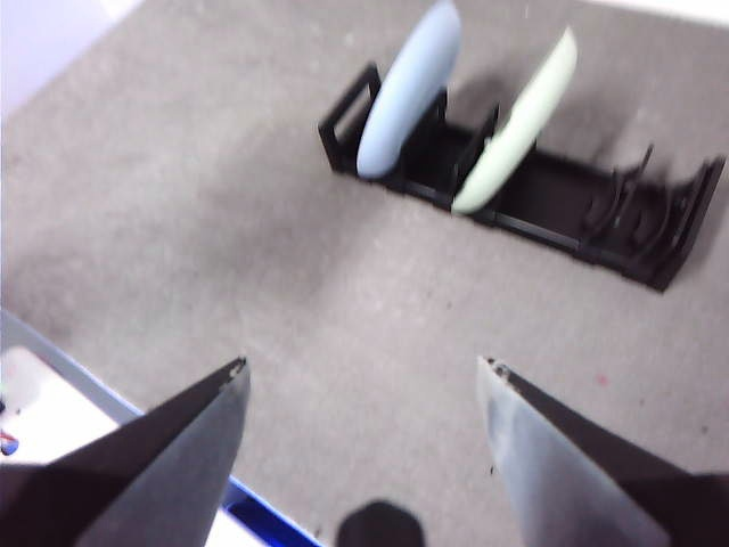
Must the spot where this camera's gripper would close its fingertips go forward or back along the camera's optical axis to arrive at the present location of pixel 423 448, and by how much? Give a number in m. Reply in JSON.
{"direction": "forward", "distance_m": 0.345}

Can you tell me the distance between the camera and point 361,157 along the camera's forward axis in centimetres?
52.7

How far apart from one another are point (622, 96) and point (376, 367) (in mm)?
458

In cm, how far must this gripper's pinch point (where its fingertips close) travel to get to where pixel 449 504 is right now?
37.1

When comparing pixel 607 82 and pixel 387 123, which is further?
pixel 607 82

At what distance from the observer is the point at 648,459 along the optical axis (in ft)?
0.283

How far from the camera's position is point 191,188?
26.75 inches

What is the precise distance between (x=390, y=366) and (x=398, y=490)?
11.6 centimetres

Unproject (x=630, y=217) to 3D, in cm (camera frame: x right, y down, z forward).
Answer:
(27.3, -5.8, 54.9)

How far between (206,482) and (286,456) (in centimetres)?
41.7

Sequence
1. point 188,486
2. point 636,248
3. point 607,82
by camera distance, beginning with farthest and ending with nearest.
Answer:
point 607,82
point 636,248
point 188,486

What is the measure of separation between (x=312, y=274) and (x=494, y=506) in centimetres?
30.2

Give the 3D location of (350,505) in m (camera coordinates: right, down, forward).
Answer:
(-0.021, 0.210, 0.464)

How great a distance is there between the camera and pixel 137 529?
78 millimetres

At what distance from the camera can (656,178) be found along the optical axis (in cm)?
58.1

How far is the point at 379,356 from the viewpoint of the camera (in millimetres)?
529

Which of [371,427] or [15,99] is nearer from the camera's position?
[371,427]

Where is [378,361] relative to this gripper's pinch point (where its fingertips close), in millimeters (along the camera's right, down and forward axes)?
(5, 66, 392)

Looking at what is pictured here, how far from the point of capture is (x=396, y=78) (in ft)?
1.562

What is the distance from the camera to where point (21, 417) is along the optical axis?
556 millimetres

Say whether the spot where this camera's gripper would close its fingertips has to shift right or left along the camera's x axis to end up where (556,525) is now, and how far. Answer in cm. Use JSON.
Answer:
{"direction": "right", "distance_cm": 3.4}

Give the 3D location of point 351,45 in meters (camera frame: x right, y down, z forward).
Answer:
(-0.034, -0.342, 0.776)

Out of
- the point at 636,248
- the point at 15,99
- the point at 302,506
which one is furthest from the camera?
the point at 15,99

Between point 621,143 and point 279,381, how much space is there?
47.9 cm

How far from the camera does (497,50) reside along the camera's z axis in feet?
2.364

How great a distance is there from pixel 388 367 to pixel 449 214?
0.645 feet

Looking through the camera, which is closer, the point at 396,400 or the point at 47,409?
the point at 396,400
